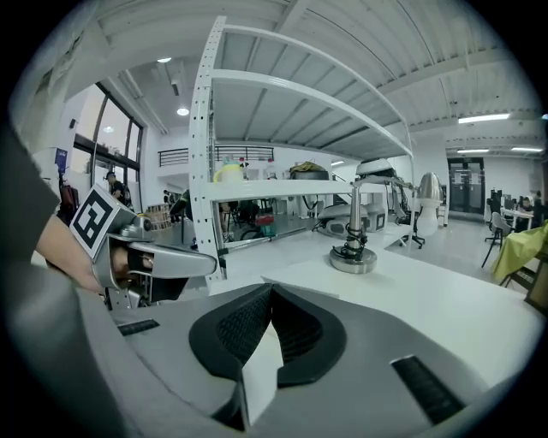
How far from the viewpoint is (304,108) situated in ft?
1.75

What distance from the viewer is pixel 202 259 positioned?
141 millimetres

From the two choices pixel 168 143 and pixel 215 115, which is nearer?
pixel 215 115

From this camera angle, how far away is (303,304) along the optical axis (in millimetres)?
69

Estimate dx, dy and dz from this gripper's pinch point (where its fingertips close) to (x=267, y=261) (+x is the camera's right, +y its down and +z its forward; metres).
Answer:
(-0.027, 0.164, 0.526)

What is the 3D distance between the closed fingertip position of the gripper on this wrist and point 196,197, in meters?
0.31

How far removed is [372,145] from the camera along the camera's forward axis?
0.88 meters

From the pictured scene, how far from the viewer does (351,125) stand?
66.1 cm

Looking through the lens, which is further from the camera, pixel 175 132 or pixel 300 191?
pixel 175 132

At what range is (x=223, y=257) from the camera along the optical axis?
685 millimetres

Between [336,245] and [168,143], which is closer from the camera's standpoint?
[336,245]

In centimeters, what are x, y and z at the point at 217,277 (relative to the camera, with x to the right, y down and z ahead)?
(-17.3, 18.3, 35.9)

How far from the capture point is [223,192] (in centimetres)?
33.6

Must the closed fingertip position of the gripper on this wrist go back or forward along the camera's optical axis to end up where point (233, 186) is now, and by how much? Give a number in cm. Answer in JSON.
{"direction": "forward", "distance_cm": 23.7}

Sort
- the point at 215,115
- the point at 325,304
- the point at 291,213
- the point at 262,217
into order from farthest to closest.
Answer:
the point at 291,213 → the point at 262,217 → the point at 215,115 → the point at 325,304

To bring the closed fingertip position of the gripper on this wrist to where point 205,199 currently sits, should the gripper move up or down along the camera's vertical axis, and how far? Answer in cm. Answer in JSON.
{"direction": "up", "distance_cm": 10.3}

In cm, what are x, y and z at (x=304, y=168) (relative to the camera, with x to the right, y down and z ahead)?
(20.1, -33.1, 81.9)

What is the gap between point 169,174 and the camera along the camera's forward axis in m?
4.82

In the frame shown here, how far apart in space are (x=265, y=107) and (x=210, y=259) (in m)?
0.71

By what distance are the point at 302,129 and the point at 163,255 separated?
0.97m

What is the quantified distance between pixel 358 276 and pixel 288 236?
2.407 ft

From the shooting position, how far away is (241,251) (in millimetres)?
762

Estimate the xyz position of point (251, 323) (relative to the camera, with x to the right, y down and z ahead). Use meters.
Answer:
(-0.015, 0.070, 0.071)

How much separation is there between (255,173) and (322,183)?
574.6cm

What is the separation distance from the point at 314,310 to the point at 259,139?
1063 millimetres

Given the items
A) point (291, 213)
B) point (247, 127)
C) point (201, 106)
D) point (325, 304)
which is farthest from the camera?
point (291, 213)

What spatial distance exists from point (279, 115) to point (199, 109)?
0.48 m
